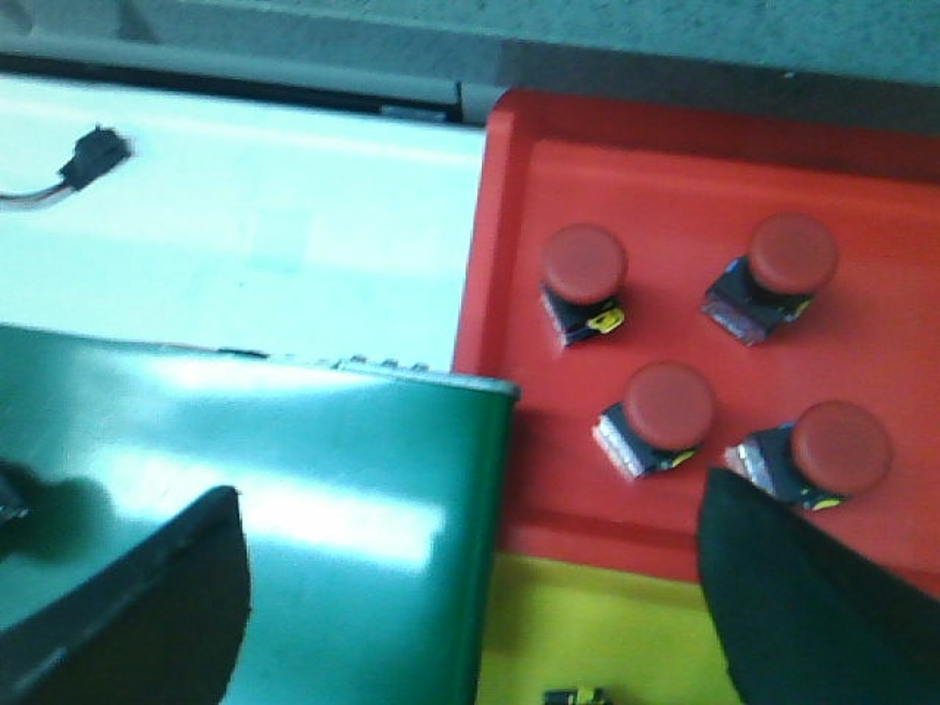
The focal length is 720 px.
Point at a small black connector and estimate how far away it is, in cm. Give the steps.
Pixel: (103, 150)
Edge pixels: (63, 178), (119, 136)
Size in pixels = sqrt((119 - 63)^2 + (178 - 136)^2) = 70 px
Actual size ≈ 4.0 cm
Distance = focal length * actual size / size in pixels = 720 * 4.0 / 70 = 41.1 cm
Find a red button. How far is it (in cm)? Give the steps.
Pixel: (667, 400)
Edge pixels: (623, 406), (714, 406)
Size in pixels = 714 - 623 = 91 px
Actual size ≈ 3.7 cm
Distance = focal length * actual size / size in pixels = 720 * 3.7 / 91 = 29.3 cm
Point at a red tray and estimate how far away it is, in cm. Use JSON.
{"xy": [680, 182], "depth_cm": 41.5}
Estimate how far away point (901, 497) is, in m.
0.358
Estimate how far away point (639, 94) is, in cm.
36.2
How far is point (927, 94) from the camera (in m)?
0.328
